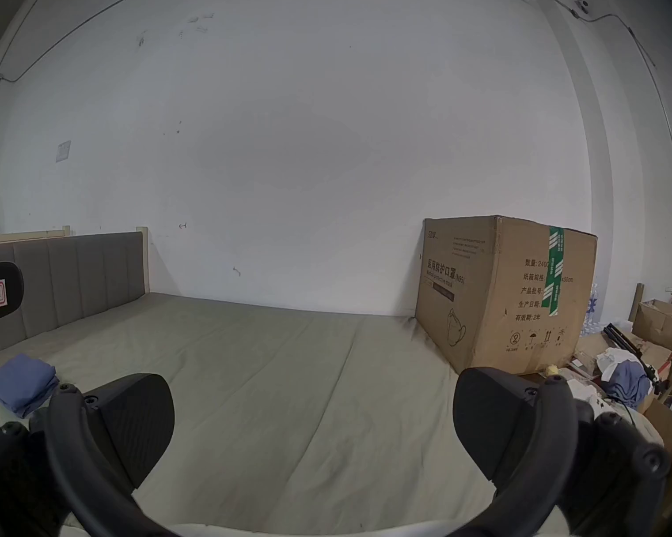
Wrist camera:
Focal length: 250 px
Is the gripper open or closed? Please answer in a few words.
The gripper is open.

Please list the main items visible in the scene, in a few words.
Bed, headboard, cardboard boxes, blue cloth, wall, cables

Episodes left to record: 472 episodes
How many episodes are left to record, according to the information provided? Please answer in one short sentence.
There are 472 episodes left to record.

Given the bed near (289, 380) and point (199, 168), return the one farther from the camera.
point (199, 168)

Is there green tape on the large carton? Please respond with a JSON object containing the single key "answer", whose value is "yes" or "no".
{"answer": "yes"}

